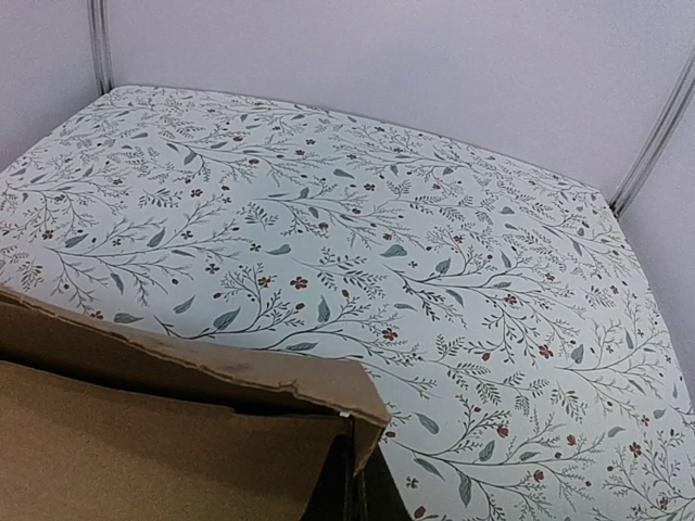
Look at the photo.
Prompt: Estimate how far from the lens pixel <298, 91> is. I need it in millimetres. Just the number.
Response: 661

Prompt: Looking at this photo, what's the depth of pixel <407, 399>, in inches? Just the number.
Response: 12.0

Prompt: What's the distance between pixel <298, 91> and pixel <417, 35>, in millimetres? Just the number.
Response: 250

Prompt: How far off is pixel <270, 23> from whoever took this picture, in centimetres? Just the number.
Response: 57.1

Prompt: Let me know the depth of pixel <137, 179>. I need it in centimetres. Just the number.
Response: 45.2

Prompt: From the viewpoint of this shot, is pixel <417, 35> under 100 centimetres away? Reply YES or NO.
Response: YES

